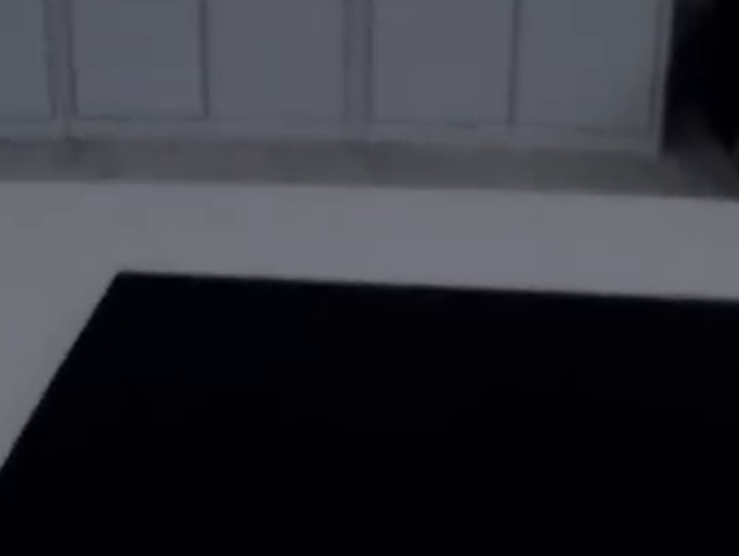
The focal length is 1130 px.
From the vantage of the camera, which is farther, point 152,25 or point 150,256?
point 152,25

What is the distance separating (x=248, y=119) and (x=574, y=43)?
1.04 meters

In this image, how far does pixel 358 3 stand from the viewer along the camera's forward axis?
3310 mm

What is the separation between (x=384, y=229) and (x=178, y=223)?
0.19m

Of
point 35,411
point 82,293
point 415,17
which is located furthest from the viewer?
point 415,17

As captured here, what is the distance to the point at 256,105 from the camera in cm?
346.6

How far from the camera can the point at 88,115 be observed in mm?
3493

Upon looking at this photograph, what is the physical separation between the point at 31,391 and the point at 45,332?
0.295ft

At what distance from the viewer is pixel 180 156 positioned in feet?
11.11

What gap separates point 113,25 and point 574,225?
2656mm

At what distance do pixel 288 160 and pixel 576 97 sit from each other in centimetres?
90.4

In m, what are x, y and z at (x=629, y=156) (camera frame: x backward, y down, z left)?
(-3.458, -0.383, -0.820)

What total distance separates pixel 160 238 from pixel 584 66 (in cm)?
258.9

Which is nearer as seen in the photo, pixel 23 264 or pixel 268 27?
pixel 23 264

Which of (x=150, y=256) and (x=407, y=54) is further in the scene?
(x=407, y=54)

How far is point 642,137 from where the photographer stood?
11.267ft

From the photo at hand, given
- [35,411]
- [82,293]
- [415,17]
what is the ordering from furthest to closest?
[415,17]
[82,293]
[35,411]

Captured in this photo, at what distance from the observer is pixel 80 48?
3408mm

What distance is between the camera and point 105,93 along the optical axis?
3.47m

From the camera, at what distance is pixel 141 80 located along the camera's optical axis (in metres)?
3.45

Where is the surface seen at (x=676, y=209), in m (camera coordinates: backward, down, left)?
(-1.080, -0.068, -0.304)

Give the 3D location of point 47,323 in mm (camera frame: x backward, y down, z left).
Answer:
(-823, 35, 243)

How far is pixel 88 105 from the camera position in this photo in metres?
3.48
